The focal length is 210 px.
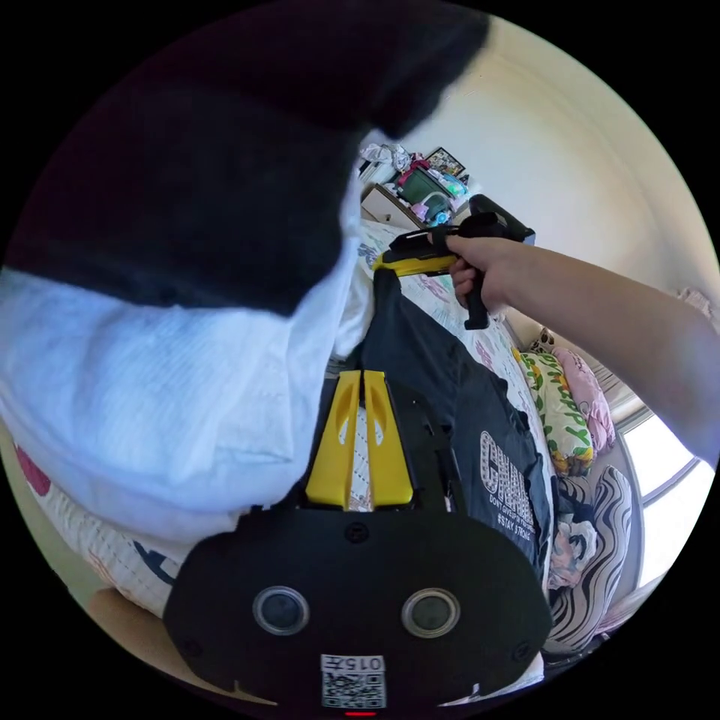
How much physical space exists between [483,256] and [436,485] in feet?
0.648

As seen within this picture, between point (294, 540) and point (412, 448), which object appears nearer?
point (294, 540)

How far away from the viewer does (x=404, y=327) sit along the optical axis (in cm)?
30.0

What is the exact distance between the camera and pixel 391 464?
7.1 cm

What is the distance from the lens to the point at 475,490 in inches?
9.36

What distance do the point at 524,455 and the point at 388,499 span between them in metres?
0.582

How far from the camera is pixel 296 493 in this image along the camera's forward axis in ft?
0.201

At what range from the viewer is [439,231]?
201 mm

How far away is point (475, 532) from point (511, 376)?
36.04 inches

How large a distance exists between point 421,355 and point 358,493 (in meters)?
0.206

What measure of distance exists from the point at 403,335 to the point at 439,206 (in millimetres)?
1661

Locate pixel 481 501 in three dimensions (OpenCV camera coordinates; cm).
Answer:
(16.7, 19.0, 23.5)

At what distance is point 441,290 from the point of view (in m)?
0.606

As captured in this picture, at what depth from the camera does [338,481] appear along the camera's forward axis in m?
0.066

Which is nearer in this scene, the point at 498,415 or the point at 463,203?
the point at 498,415

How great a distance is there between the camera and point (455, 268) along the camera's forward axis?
0.208 metres

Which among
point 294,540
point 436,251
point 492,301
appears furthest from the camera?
point 436,251

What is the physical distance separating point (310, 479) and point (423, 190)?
1.915 metres

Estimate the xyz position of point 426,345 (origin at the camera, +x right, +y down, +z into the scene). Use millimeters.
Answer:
(98, -34, 315)

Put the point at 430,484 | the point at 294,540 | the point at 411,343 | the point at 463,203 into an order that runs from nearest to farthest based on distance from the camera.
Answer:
the point at 294,540
the point at 430,484
the point at 411,343
the point at 463,203

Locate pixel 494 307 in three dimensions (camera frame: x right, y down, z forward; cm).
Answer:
(12.9, -5.8, 17.9)

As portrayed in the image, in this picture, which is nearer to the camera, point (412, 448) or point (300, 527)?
point (300, 527)

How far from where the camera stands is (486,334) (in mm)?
775
